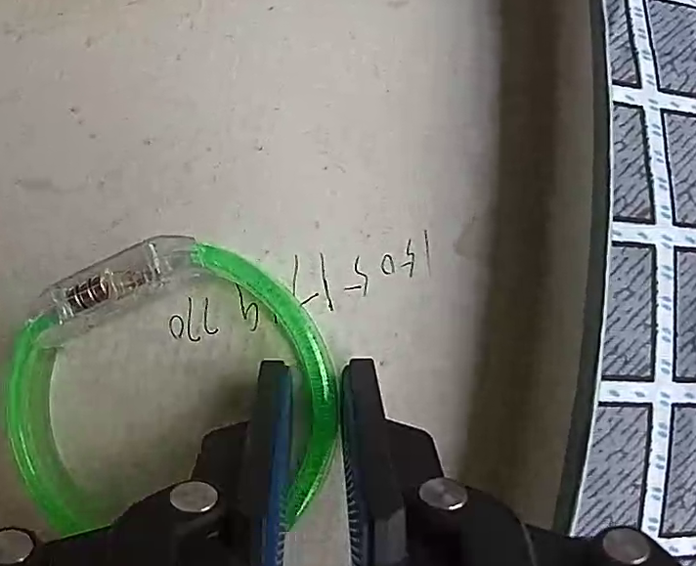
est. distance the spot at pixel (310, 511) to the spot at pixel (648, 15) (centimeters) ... 16
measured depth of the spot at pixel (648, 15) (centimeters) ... 15
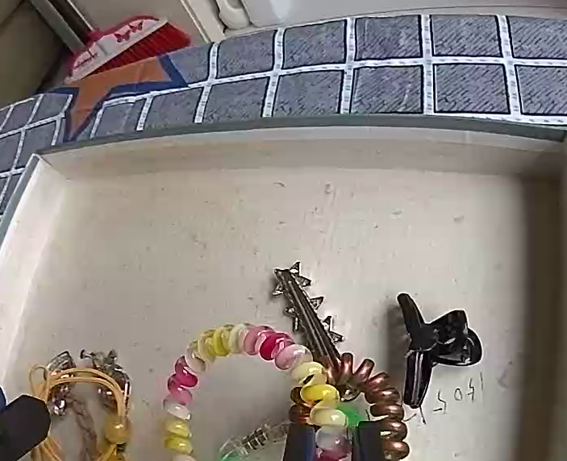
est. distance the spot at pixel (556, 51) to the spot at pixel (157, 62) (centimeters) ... 25
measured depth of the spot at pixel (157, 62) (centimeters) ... 32
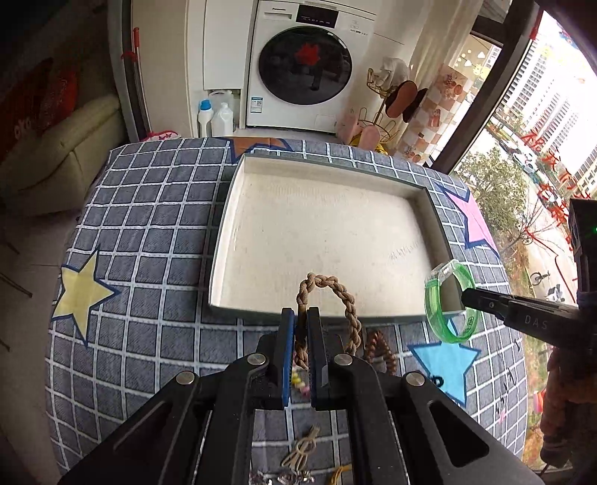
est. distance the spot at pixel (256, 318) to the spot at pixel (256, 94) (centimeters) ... 131
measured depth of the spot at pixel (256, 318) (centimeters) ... 21
